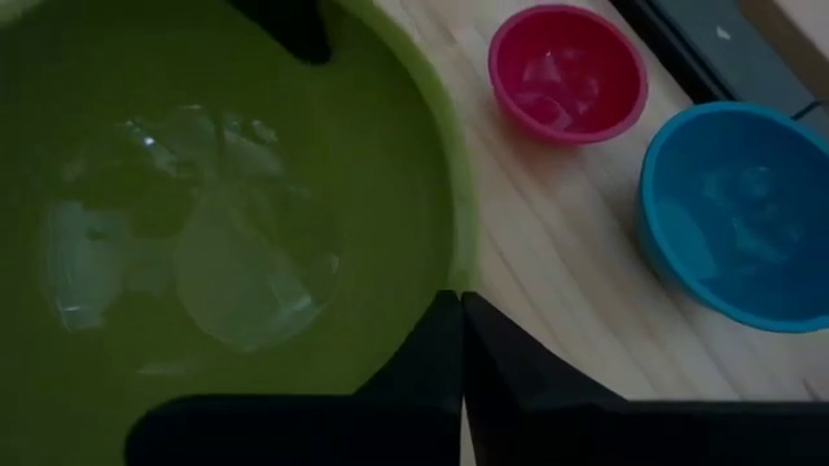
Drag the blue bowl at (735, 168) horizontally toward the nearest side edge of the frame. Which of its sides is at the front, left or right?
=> right
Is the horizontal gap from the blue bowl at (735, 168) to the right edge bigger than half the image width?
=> no
